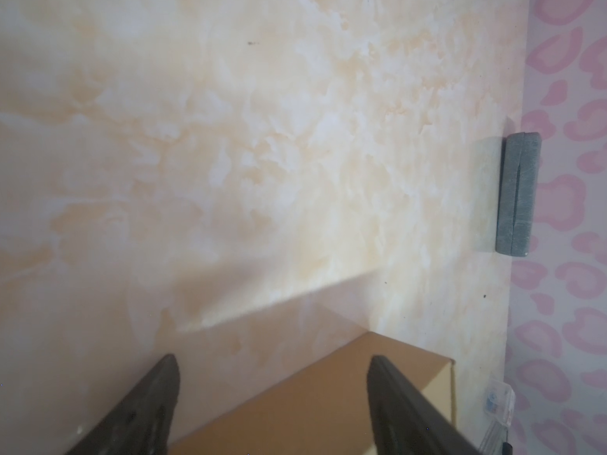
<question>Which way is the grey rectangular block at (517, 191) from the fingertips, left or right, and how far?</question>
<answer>345 millimetres right, roughly.</answer>
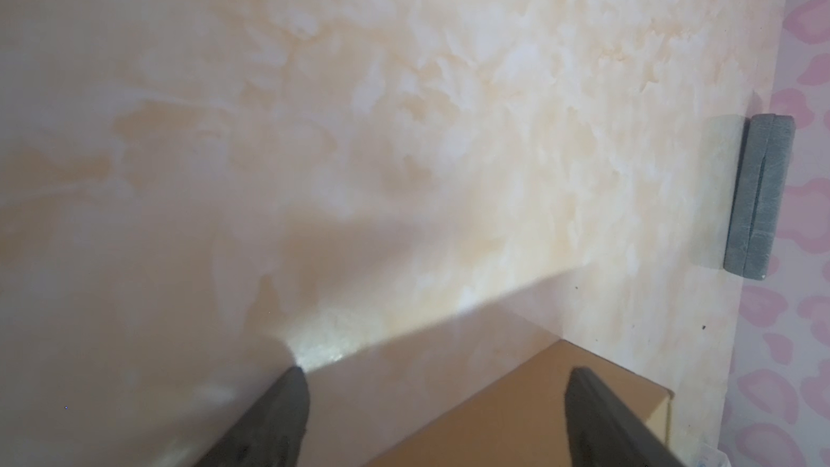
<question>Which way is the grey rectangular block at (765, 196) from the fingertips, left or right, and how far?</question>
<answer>343 millimetres right, roughly.</answer>
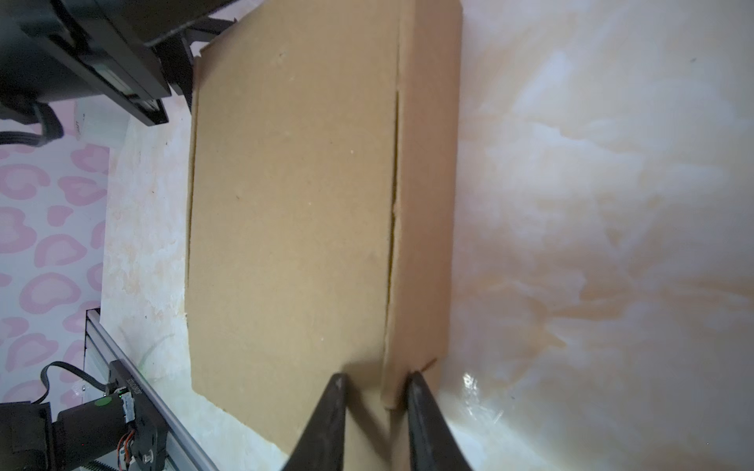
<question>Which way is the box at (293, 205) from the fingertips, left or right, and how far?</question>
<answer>33 millimetres left, roughly.</answer>
